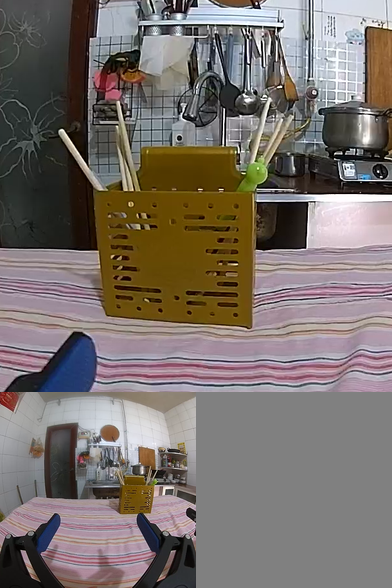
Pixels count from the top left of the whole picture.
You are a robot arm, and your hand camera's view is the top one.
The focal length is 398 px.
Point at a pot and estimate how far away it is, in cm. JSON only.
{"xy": [355, 125], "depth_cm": 130.8}
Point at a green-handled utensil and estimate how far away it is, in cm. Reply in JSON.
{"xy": [253, 175], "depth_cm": 34.2}
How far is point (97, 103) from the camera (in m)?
1.413
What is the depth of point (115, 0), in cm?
145.3
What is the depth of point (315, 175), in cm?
152.8
